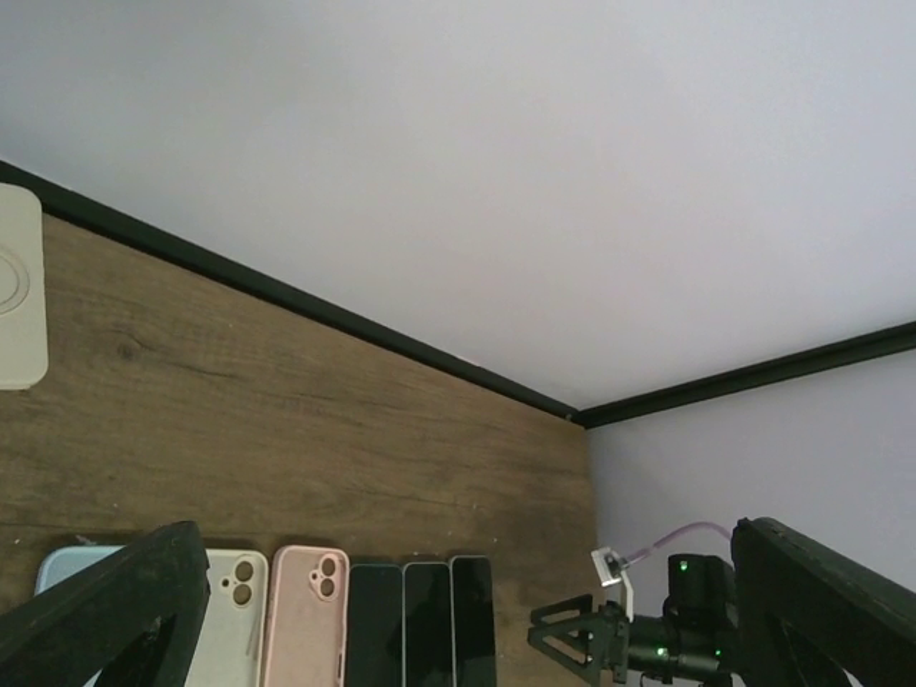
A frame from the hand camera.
Query: so is the phone case at (231, 643) left of the tool tip or what
Result: Yes
Query: In gripper-forward terms, how far away is the phone case at (231, 643) from the tips?
Result: About 0.226 metres
Query: Where is the phone case at (231, 643) vertically relative to where my hand is pointing, in the wrist camera image?
Result: Down by 0.322 metres
